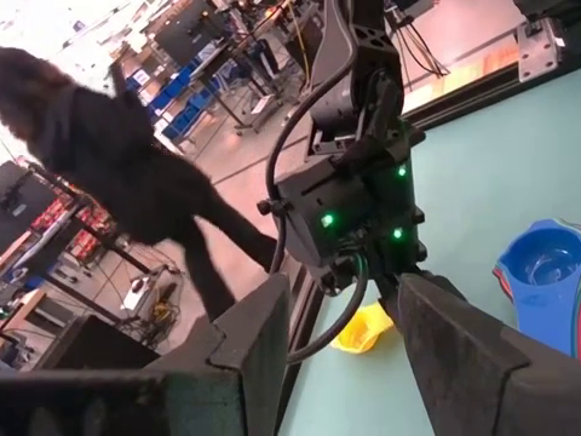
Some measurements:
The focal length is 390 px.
How far away from the viewer does the spot at pixel [202, 28] sit? Answer: about 4732 millimeters
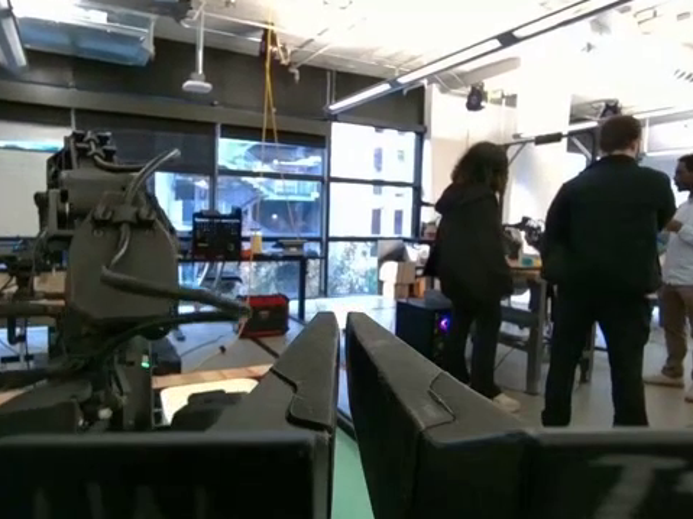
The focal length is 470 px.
How far away from the viewer does the spot at pixel [627, 58] sit? Answer: about 4712 millimeters
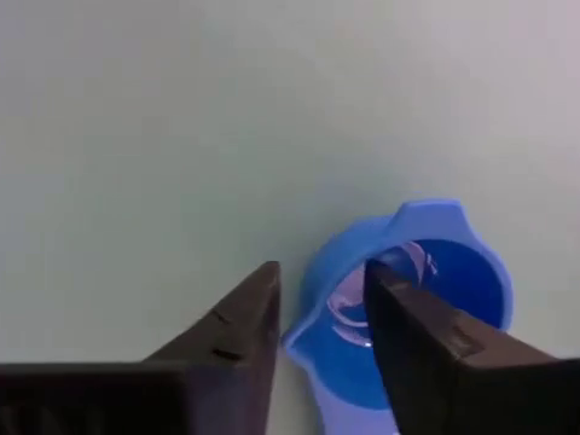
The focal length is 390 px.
How far away from the viewer does the spot at pixel [173, 161] sit? Answer: about 125 millimeters
